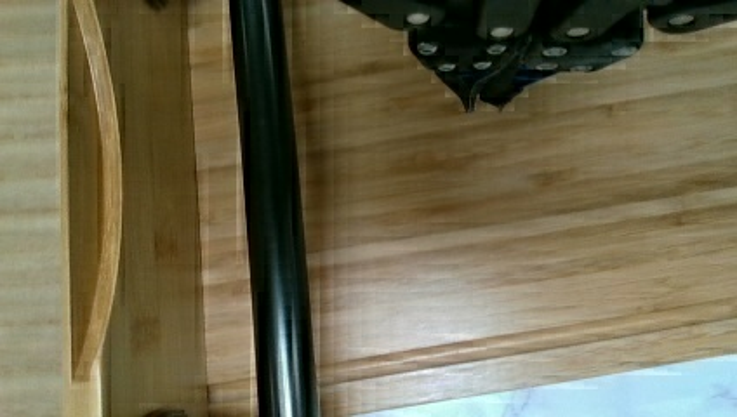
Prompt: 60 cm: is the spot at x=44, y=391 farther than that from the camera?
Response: no

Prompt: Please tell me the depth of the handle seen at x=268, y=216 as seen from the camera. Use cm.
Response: 20.5 cm

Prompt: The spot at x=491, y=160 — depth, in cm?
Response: 26.5 cm

